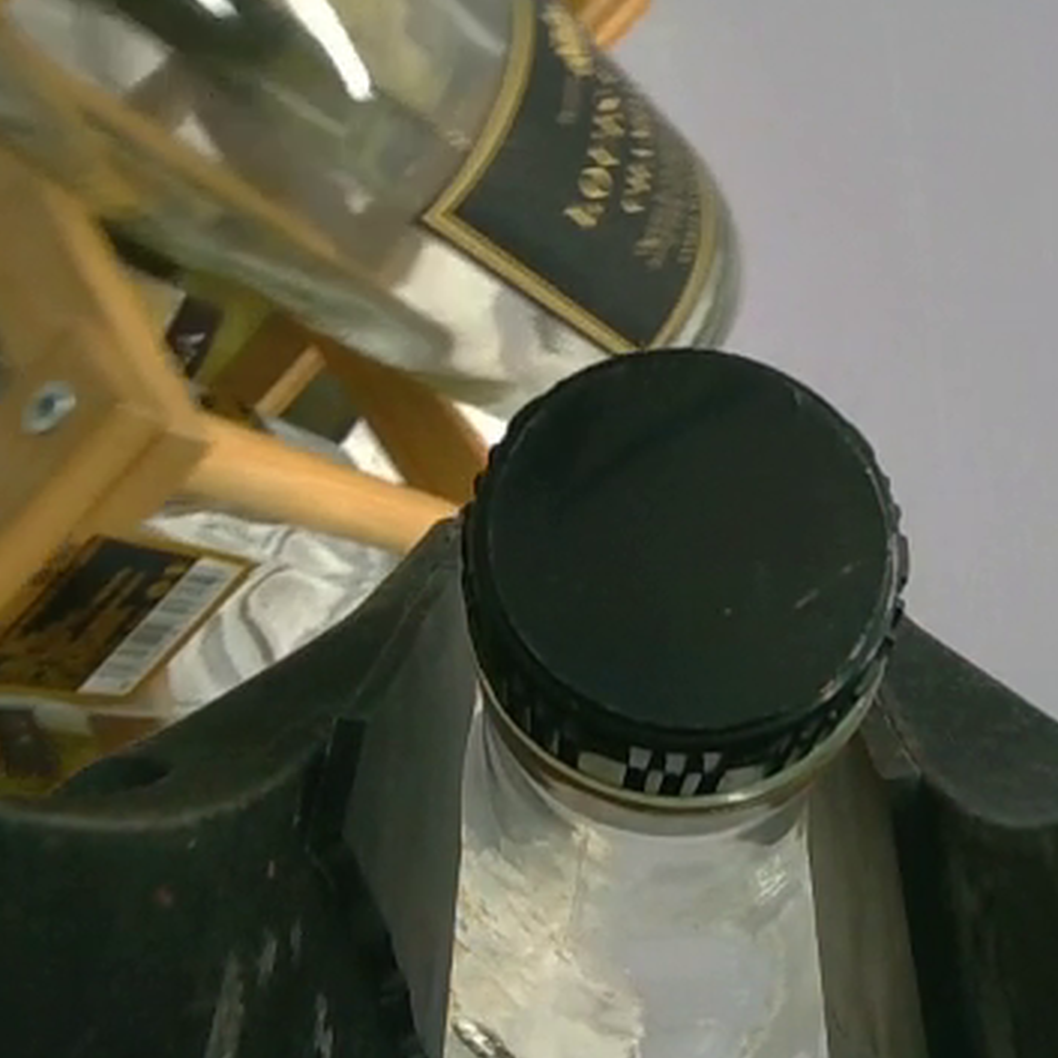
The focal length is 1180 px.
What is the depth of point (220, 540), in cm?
24.4
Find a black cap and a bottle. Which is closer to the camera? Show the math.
Black cap: pixel (681, 529), depth ~ 9.8 cm
Bottle: pixel (304, 13), depth ~ 17.2 cm
Depths: 9.8 < 17.2
Answer: black cap
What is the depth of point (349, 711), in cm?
8.5
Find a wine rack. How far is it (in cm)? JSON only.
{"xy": [49, 472], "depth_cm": 15.6}
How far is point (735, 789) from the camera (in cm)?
9.4
